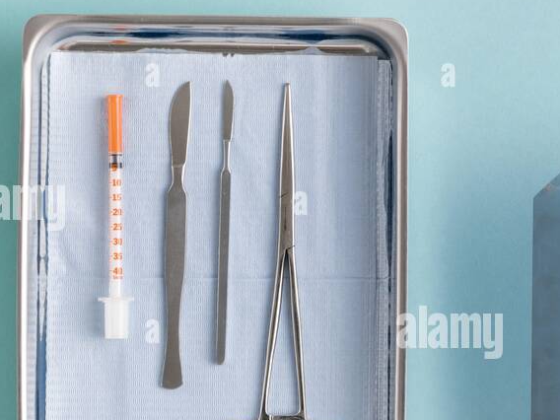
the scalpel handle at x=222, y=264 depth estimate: 61.0 centimetres
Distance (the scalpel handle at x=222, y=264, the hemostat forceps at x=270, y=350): 5.0 centimetres
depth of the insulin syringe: 61.2 centimetres
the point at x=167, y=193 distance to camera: 61.3 centimetres
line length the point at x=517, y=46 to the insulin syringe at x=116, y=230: 22.5 centimetres
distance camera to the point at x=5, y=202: 63.4 centimetres
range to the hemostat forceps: 60.9 centimetres
